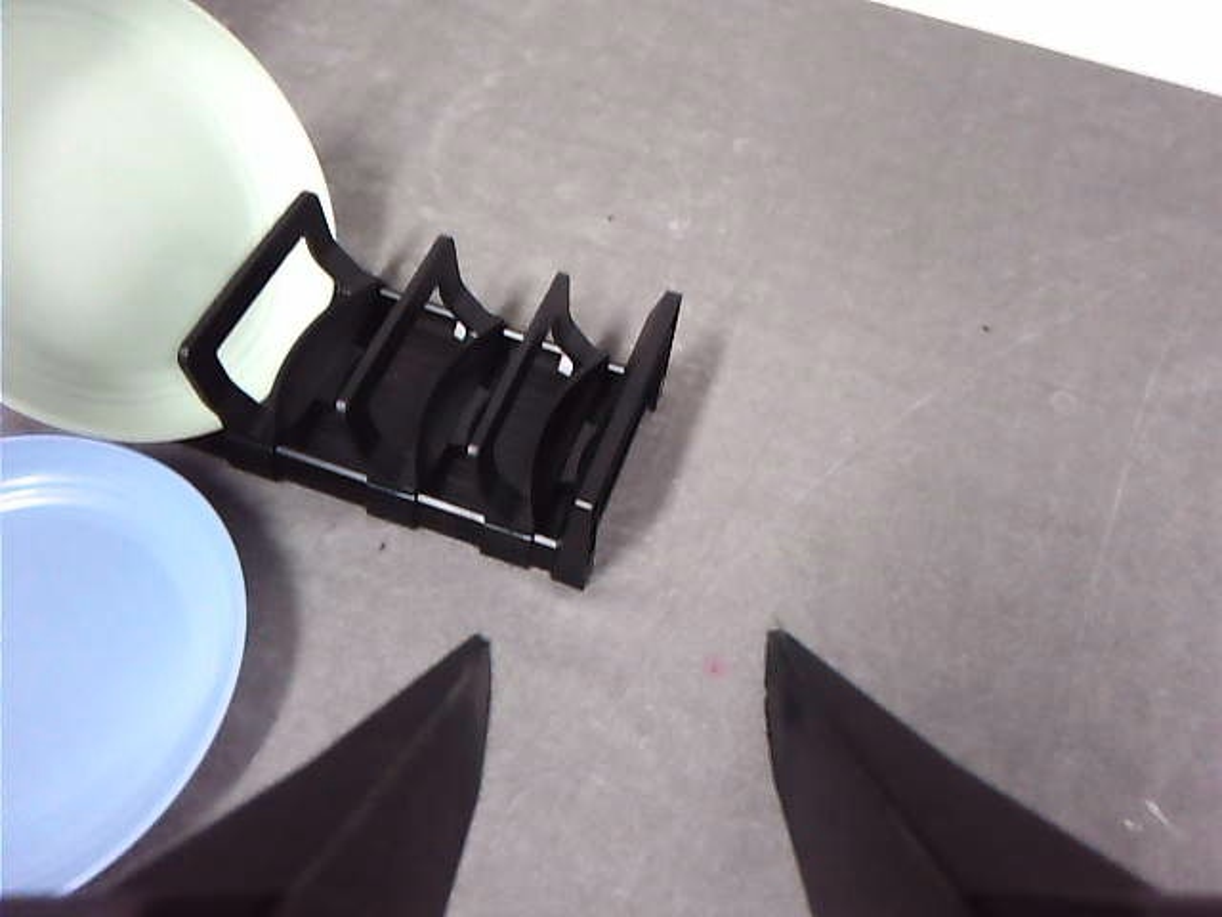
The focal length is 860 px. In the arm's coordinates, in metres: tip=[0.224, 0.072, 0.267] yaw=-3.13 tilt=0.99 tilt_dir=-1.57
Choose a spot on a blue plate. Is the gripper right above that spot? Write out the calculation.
Blue plate: pixel (121, 587)
Going straight down, the gripper lands at: (604, 915)
Offset right in the picture ≈ -0.208 m
Offset up in the picture ≈ 0.116 m
Picture right, in the arm's axes = (cos(yaw), sin(yaw)) = (cos(-3.13), sin(-3.13)) = (-1.000, -0.012)
Picture up, in the arm's axes = (-sin(yaw), cos(yaw)) = (0.012, -1.000)
Move = offset right × picture right + offset up × picture up = -0.208 × (-1.000, -0.012) + 0.116 × (0.012, -1.000) = (0.209, -0.114) m
Target = tip + move = (0.224, 0.072) + (0.209, -0.114) = (0.433, -0.042) m
Length of the move = √(0.209² + (-0.114)²) = 0.238 m
Lined up (within 0.02 m)? 0.238 ≥ 0.02, so no
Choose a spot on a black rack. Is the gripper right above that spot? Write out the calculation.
Black rack: pixel (363, 400)
Going straight down, the gripper lands at: (604, 915)
Offset right in the picture ≈ -0.106 m
Offset up in the picture ≈ 0.175 m
Picture right, in the arm's axes = (cos(yaw), sin(yaw)) = (cos(-3.13), sin(-3.13)) = (-1.000, -0.012)
Picture up, in the arm's axes = (-sin(yaw), cos(yaw)) = (0.012, -1.000)
Move = offset right × picture right + offset up × picture up = -0.106 × (-1.000, -0.012) + 0.175 × (0.012, -1.000) = (0.108, -0.174) m
Target = tip + move = (0.224, 0.072) + (0.108, -0.174) = (0.332, -0.102) m
Length of the move = √(0.108² + (-0.174)²) = 0.205 m
Lined up (within 0.02 m)? 0.205 ≥ 0.02, so no
